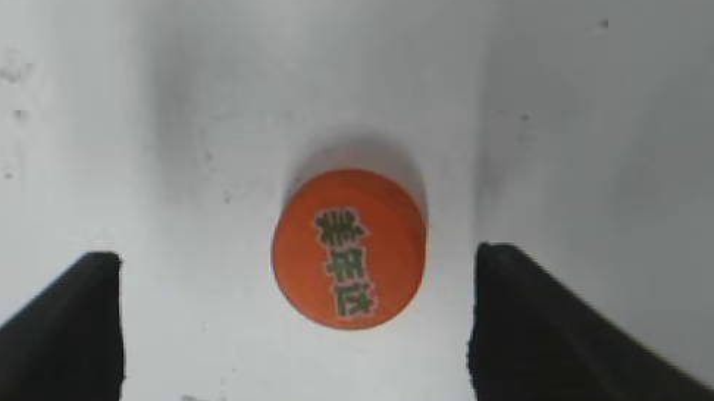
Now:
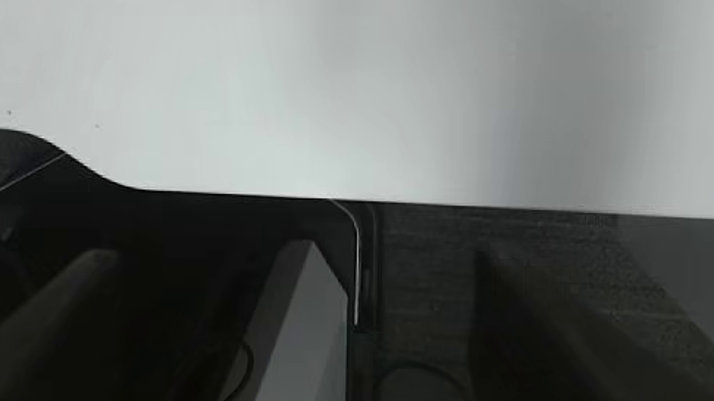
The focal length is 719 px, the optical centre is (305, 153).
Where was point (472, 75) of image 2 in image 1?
out of view
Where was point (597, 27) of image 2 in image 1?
out of view
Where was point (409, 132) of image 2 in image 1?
out of view
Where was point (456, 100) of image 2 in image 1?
out of view
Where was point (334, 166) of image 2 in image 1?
out of view
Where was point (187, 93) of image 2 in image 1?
out of view
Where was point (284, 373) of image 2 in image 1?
out of view
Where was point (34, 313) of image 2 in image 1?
on the gripper
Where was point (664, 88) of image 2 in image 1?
out of view
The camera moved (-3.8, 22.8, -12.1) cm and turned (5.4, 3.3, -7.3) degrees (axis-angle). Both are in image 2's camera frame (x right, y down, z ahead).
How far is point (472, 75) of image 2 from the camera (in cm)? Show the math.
Match in image 1: out of view, so can't triangulate
Estimated depth ≈ 28.7 cm
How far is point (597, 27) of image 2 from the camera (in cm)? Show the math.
Match in image 1: out of view, so can't triangulate
Estimated depth ≈ 27.7 cm
